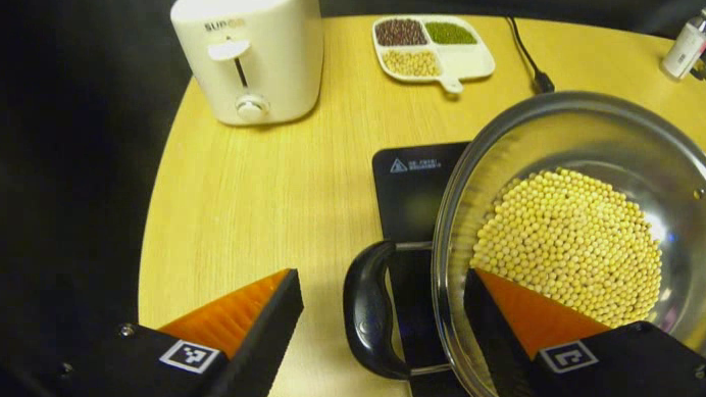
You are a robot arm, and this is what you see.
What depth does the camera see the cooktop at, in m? 0.261 meters
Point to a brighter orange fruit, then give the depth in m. no brighter orange fruit in this image
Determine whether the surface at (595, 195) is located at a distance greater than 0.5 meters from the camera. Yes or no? no
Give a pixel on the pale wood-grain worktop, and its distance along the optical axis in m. (240, 216), 0.290 meters
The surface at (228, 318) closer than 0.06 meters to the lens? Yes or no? no
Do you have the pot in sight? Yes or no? yes
